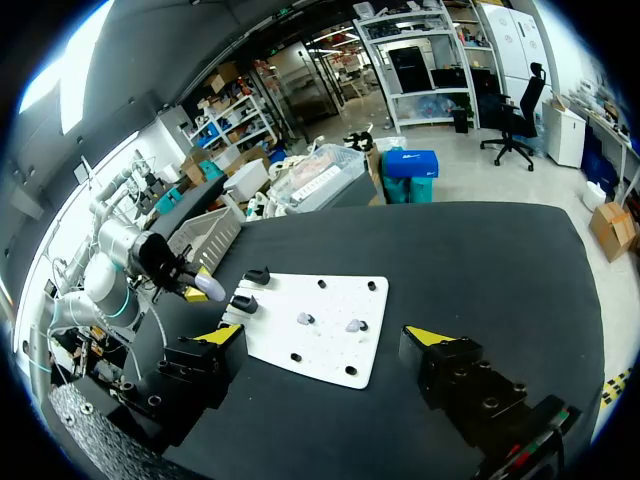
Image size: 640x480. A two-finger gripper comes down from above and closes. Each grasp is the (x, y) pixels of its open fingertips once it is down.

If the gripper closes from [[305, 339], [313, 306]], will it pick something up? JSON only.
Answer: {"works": true}

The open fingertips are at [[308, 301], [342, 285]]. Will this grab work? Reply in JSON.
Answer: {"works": false, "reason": "misses"}

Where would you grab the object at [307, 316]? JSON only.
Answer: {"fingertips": [[303, 335], [313, 310]]}

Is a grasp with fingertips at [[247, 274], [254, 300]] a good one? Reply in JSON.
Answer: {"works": false, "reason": "slips"}

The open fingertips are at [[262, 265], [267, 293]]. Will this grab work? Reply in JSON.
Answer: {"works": true}

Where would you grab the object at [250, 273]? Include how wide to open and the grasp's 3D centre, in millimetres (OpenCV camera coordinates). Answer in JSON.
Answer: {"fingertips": [[256, 268], [264, 293]], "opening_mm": 78, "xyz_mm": [-123, 56, 390]}

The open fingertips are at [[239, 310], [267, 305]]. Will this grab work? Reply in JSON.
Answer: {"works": false, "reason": "finger_hits_object"}

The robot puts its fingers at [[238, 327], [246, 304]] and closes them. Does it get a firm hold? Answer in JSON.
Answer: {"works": false, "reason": "finger_hits_object"}

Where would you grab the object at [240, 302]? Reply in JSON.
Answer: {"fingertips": [[231, 309], [264, 312]]}

